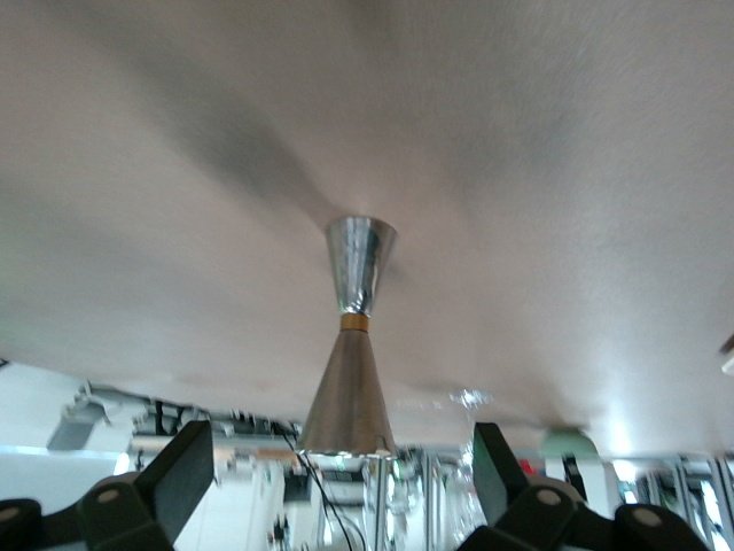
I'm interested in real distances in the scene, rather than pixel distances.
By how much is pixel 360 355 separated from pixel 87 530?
0.431 ft

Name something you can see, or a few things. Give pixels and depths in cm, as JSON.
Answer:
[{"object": "jigger", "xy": [356, 343], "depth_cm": 21.5}]

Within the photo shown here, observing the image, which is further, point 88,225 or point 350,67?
point 88,225

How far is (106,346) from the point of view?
0.530m

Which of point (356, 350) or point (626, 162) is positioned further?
point (356, 350)

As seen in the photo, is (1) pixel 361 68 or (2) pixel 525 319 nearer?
(1) pixel 361 68

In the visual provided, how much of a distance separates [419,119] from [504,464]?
0.392ft

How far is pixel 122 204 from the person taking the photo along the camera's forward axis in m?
0.232

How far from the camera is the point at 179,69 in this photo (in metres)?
0.149

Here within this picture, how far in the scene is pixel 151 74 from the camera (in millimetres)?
151

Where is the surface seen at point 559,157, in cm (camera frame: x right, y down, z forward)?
(7.6, -4.9, 17.9)

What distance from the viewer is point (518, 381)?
0.580 meters

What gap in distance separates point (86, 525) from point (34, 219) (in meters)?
0.223

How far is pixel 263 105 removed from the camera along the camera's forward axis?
0.533 feet

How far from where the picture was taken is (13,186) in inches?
8.74

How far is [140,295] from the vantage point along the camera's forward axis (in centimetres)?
35.9

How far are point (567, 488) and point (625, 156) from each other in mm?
131

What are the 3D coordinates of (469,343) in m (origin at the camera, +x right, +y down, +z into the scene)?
(0.095, 0.061, 0.429)
